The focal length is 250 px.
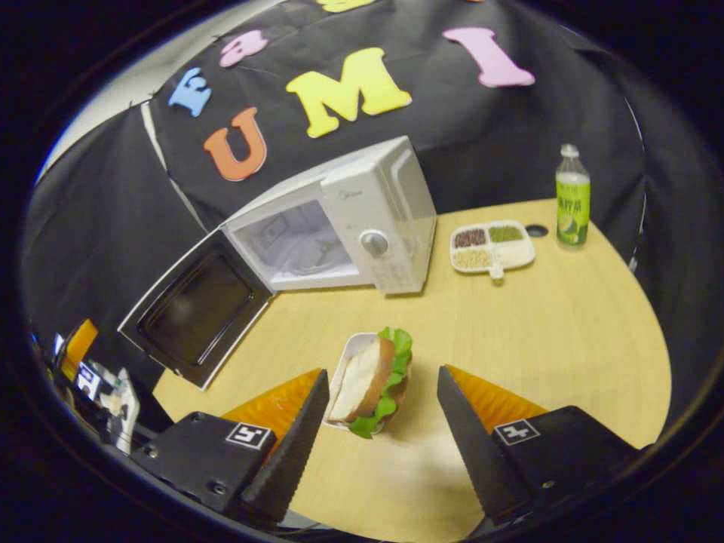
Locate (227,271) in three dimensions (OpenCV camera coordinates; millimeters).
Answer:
(-314, -2, 501)

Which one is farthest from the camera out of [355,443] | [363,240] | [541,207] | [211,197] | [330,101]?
[211,197]

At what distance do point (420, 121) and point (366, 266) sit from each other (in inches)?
20.57

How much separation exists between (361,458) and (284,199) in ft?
1.459

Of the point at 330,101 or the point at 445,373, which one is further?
the point at 330,101

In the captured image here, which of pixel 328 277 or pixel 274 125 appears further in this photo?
pixel 274 125

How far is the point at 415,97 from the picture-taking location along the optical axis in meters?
0.496

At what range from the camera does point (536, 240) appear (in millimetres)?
385

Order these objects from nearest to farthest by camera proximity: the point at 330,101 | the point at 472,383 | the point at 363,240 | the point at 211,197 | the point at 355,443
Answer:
the point at 472,383, the point at 355,443, the point at 363,240, the point at 330,101, the point at 211,197

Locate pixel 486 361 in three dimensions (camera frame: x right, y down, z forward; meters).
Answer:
(0.157, 0.129, 0.256)

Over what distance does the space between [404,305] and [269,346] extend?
290 mm

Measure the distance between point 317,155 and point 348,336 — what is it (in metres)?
0.656

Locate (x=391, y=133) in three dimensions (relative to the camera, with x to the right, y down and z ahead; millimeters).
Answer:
(79, -458, 598)

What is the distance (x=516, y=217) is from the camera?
47.1cm

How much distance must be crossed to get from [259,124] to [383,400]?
95.9 centimetres

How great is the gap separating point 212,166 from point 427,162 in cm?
91.4

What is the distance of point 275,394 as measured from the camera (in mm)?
108

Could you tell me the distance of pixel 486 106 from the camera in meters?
0.437

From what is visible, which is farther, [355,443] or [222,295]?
[222,295]

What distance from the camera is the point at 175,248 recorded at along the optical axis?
96.4cm

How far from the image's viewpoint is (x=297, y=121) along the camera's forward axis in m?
0.630

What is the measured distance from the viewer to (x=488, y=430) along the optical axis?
0.067 meters

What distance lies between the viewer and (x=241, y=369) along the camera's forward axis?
421 millimetres
